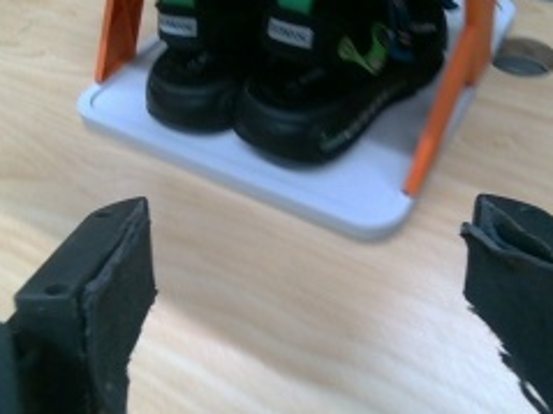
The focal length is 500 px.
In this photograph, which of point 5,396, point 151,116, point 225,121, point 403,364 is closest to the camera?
point 5,396

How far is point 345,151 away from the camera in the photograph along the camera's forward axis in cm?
29.8

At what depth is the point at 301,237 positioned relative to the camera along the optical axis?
0.28 meters

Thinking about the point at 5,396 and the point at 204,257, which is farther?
the point at 204,257

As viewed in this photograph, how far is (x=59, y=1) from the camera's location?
0.47 metres

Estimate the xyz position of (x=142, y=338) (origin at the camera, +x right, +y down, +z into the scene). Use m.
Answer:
(-0.066, 0.064, 0.245)

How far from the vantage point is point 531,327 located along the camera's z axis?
3.22 inches

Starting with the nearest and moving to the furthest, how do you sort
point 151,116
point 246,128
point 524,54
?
point 246,128, point 151,116, point 524,54

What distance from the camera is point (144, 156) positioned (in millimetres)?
326

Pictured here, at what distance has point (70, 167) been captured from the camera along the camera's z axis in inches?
12.74

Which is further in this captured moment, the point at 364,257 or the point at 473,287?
the point at 364,257

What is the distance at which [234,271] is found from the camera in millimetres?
266

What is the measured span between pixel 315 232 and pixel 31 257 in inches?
6.32

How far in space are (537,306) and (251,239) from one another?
0.677ft

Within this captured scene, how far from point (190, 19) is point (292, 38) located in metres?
0.07

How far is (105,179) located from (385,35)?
19.1 centimetres

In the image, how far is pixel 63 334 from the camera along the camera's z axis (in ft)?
0.22

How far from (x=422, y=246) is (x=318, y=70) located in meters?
0.11

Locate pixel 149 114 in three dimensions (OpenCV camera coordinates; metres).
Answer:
(-0.086, -0.063, 0.337)

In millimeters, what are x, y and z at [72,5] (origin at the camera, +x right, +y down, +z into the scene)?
(-190, -188, 458)

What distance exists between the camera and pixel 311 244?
27.3 cm

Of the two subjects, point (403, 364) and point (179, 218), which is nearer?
point (403, 364)

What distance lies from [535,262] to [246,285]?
192mm
